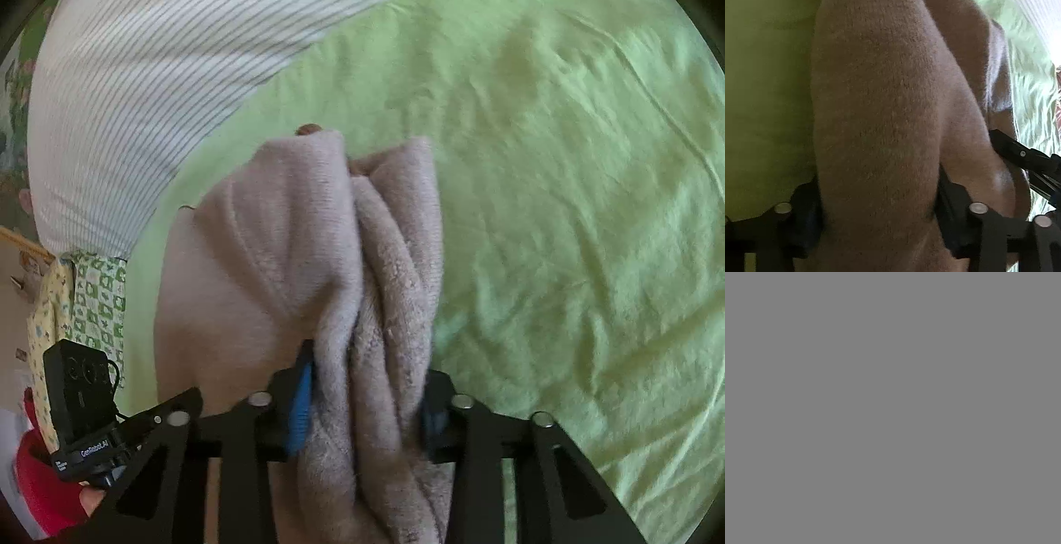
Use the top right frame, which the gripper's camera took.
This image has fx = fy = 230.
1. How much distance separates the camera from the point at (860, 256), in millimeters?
Looks like 81mm.
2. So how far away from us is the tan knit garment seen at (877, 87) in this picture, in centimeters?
The tan knit garment seen at (877, 87) sits about 8.2cm away.
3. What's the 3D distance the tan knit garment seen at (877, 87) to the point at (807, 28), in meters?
About 0.068m, straight-line.
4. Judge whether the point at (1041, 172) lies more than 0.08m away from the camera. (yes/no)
yes
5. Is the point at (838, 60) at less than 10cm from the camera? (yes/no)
yes
